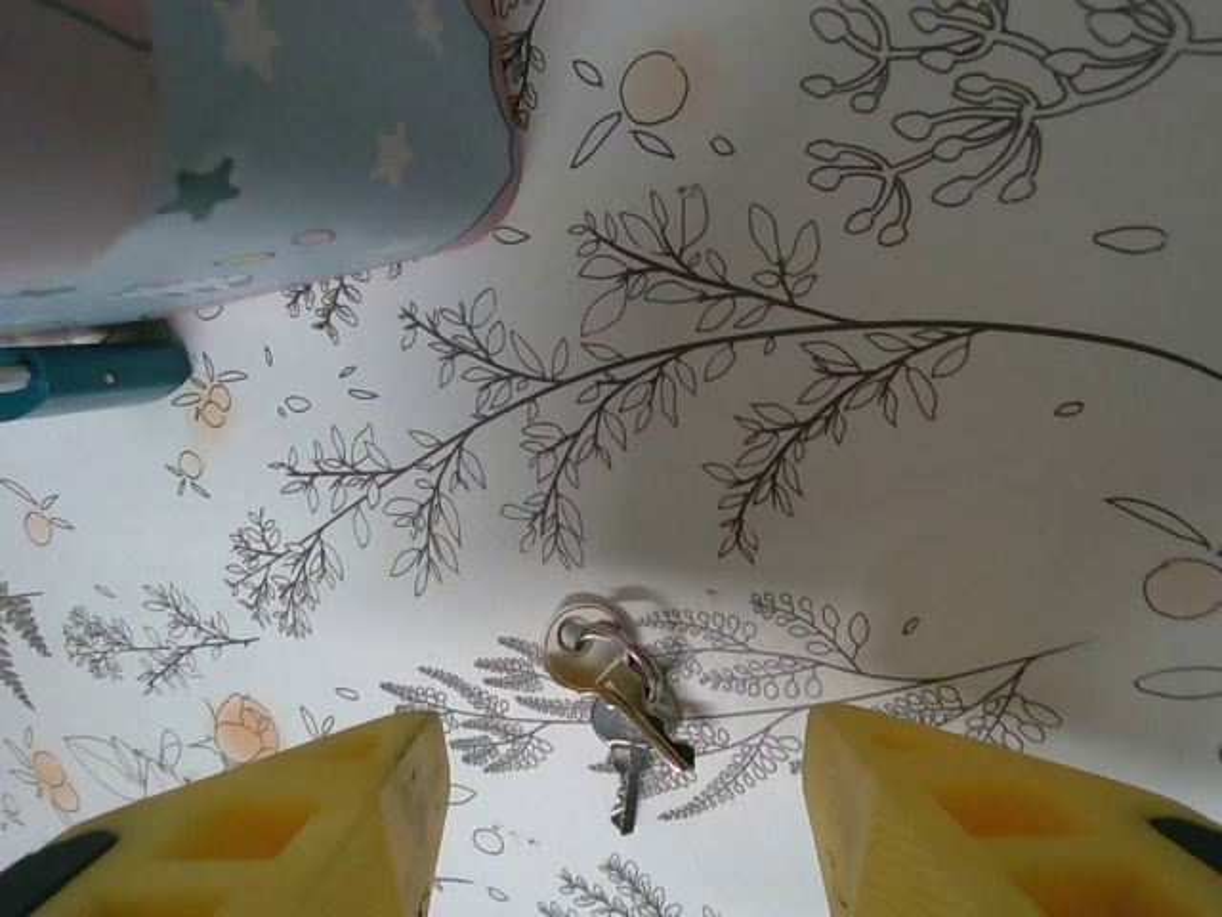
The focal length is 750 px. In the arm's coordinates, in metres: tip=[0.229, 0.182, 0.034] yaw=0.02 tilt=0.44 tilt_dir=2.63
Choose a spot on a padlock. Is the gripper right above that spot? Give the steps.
Padlock: at (575, 661)
Going straight down, the gripper lands at: (680, 660)
Gap right in the picture ≈ -0.017 m
Gap up in the picture ≈ -0.003 m
Picture right, in the arm's axes = (cos(yaw), sin(yaw)) = (cos(0.02), sin(0.02)) = (1.000, 0.020)
Picture up, in the arm's axes = (-sin(yaw), cos(yaw)) = (-0.020, 1.000)
Move = gap right × picture right + gap up × picture up = -0.017 × (1.000, 0.020) + (-0.003) × (-0.020, 1.000) = (-0.017, -0.003) m
New position = tip + move = (0.229, 0.182) + (-0.017, -0.003) = (0.212, 0.179) m
Length of the move = √((-0.017)² + (-0.003)²) = 0.017 m
Lined up (within 0.02 m)? 0.017 < 0.02, so yes
